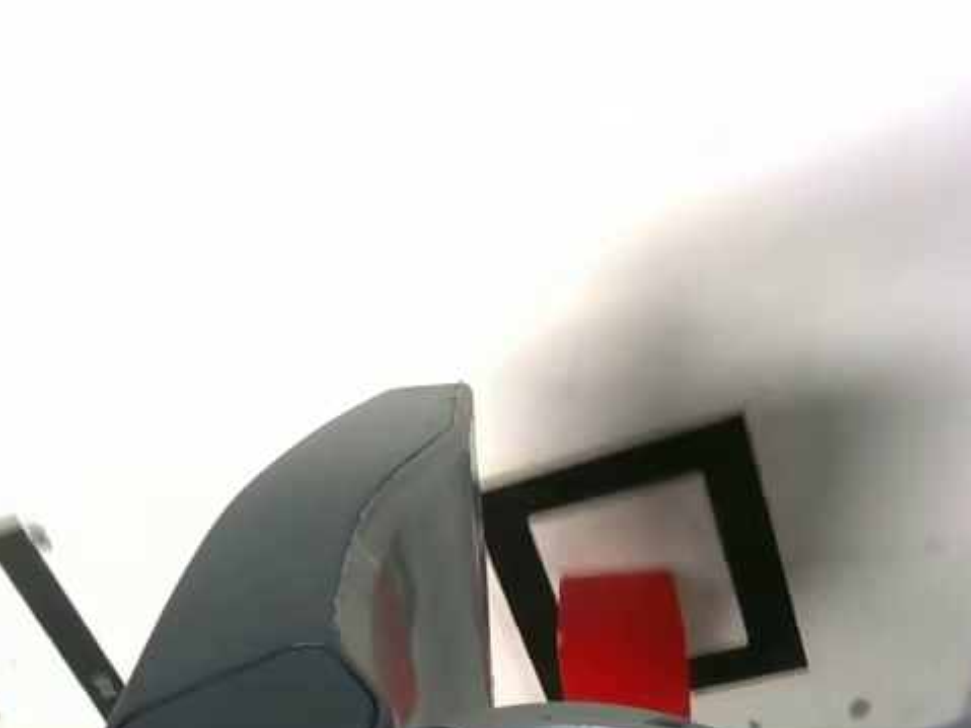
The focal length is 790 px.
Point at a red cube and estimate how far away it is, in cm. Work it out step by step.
Location: (625, 639)
Endpoints: (557, 647), (685, 642)
Size in the image = √((685 - 557)² + (647 - 642)²) = 128 px
True size ≈ 4.0 cm
Depth = focal length × true size / size in the image = 790 × 4.0 / 128 = 24.7 cm
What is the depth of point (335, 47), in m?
0.226
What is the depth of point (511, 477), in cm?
27.4
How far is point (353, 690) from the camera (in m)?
0.070
